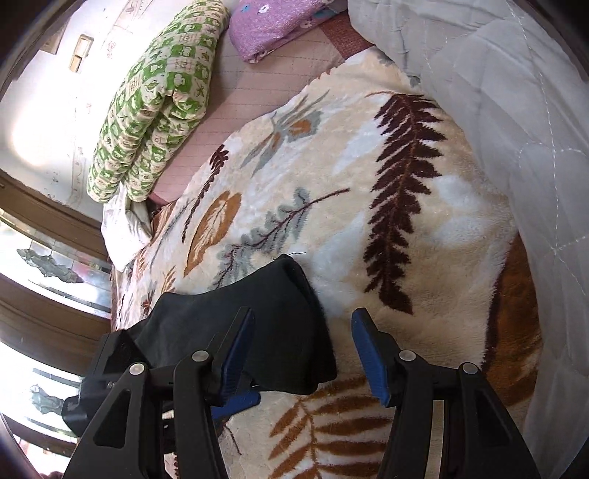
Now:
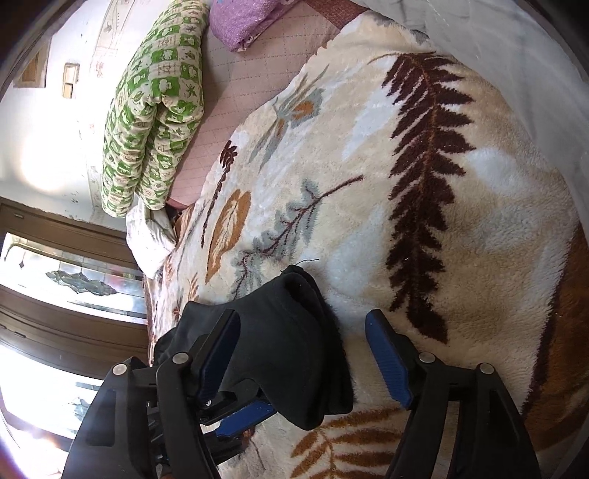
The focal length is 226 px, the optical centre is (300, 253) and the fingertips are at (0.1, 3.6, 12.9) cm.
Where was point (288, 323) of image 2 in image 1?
[279, 304]
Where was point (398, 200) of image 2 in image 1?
[377, 210]
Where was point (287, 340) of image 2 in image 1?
[275, 318]
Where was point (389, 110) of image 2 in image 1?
[377, 139]
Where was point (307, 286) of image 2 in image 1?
[298, 271]
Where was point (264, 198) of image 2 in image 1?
[255, 200]
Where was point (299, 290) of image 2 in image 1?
[294, 274]
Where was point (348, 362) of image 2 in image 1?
[330, 336]
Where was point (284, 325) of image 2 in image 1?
[276, 306]
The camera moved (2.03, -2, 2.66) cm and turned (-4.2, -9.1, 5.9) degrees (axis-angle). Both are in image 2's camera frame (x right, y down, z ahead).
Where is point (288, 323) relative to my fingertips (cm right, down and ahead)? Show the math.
Same point in image 1: (279, 304)
Lens distortion: small
With the camera's turn undone = (279, 304) rotated by (4.2, 9.1, -5.9) degrees = (319, 287)
Shift in y = 287 − 323 = -36 px
Pixels from centre = 287 − 253 = 34 px
Depth = (focal length × move down − pixels from centre × move ahead) ÷ shift = (226 × (-2) − 34 × 2.66) ÷ (-36) = (-452 − 90.44) ÷ (-36) = -542.44 ÷ (-36) = 15.1 cm
Right of the camera = (x − centre x) × depth ÷ focal length = (288 − 300) × 15.1 ÷ 226 = -0.8 cm
Down from the camera = (y − centre y) × depth ÷ focal length = (323 − 253) × 15.1 ÷ 226 = 4.7 cm
From the fingertips = (right, down, depth) − fingertips = (-0.8, 4.7, 15.1) − (0.1, 3.6, 12.9) = (-0.9, 1.1, 2.2) cm
Would the fingertips close on that exact spot? no
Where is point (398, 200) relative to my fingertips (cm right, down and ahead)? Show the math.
Same point in image 1: (377, 210)
Lens distortion: small
With the camera's turn undone = (377, 210) rotated by (4.2, 9.1, -5.9) degrees = (415, 178)
Shift in y = 178 − 200 = -22 px
Pixels from centre = 178 − 253 = -75 px
Depth = (focal length × move down − pixels from centre × move ahead) ÷ shift = (226 × (-2) − (-75) × 2.66) ÷ (-22) = (-452 − (-199.5)) ÷ (-22) = -252.5 ÷ (-22) = 11.5 cm
Right of the camera ≈ 5.5 cm
Down from the camera ≈ -2.9 cm
From the fingertips = (right, down, depth) − fingertips = (5.5, -2.9, 11.5) − (0.1, 3.6, 12.9) = (5.4, -6.5, -1.4) cm
Would the fingertips close on that exact spot? no
